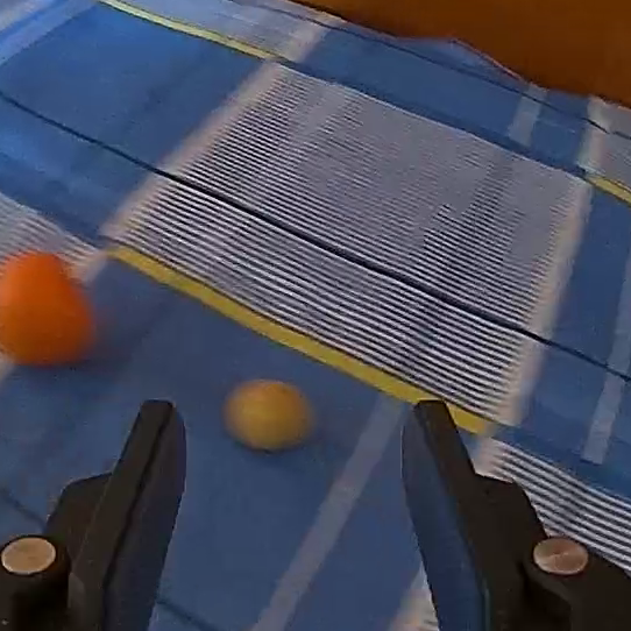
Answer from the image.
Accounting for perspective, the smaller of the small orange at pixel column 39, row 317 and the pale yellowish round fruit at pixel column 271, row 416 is the pale yellowish round fruit.
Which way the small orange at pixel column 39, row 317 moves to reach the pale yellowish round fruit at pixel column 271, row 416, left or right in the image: right.
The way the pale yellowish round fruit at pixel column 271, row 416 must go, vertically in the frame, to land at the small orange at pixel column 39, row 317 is up.
